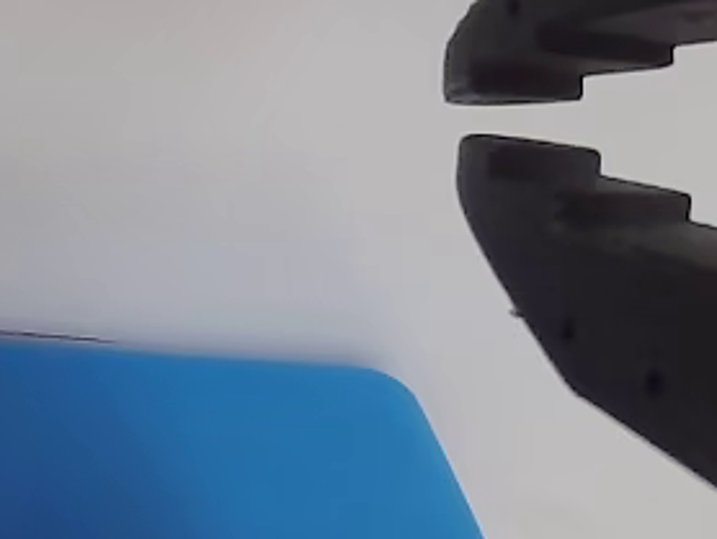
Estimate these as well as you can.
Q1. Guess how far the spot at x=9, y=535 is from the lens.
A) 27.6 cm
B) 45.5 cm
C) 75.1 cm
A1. A)

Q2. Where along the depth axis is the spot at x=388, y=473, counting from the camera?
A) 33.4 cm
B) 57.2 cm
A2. A)

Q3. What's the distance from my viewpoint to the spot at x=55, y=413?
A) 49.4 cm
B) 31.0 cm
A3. B)

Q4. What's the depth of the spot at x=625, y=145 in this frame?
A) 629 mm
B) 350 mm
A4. B)

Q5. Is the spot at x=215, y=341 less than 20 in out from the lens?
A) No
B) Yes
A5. B)

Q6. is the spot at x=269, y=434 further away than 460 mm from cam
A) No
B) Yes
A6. A)

